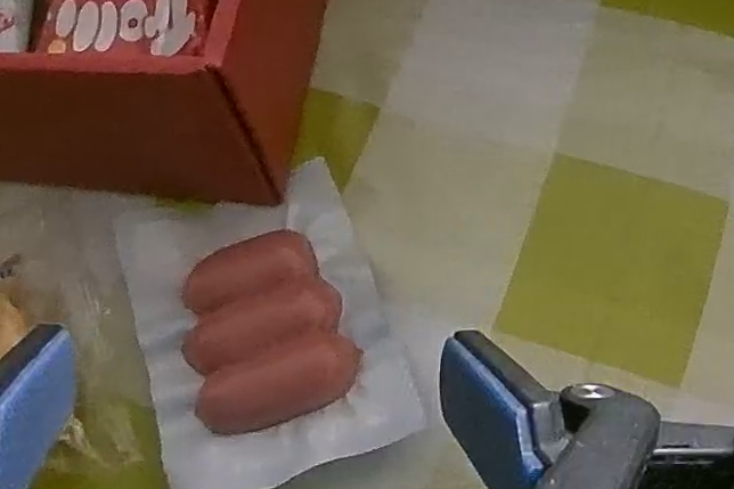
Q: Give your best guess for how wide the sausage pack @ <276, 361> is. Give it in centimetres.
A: Something like 6.8 cm.
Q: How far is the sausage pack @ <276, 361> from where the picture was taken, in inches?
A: That's 8.5 in.
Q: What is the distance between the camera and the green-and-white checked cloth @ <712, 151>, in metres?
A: Around 0.223 m.
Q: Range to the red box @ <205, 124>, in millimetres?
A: Somewhere near 218 mm.
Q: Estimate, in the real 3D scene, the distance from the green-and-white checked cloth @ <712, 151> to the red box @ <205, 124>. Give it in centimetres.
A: That's roughly 14.6 cm.
